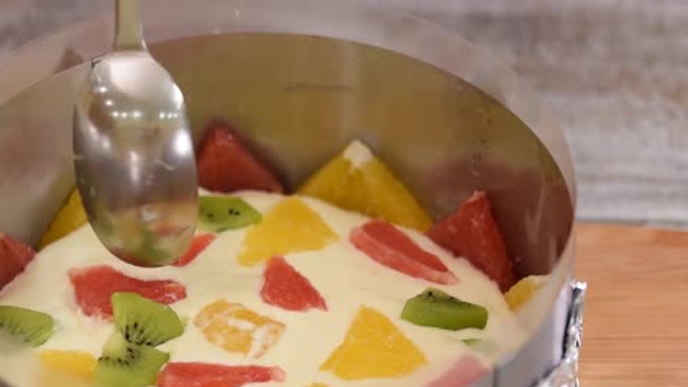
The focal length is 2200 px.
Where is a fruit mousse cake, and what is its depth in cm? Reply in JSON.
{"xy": [252, 306], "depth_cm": 66.9}
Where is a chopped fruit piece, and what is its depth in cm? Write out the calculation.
Position in the image: (367, 189)
Edges: (322, 168), (432, 222)
Apparent span = √((432 - 322)² + (222 - 168)²) = 123 px
Physical span ≈ 4.1 cm
Depth = focal length · physical span / apparent span = 2200 · 4.1 / 123 = 73.3 cm
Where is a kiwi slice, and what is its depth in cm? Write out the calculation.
Position in the image: (443, 312)
Edges: (403, 306), (488, 318)
Apparent span = √((488 - 403)² + (318 - 306)²) = 86 px
Physical span ≈ 2.6 cm
Depth = focal length · physical span / apparent span = 2200 · 2.6 / 86 = 66.5 cm
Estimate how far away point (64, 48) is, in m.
0.696
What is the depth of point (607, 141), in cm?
87.9
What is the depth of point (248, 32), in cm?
72.0
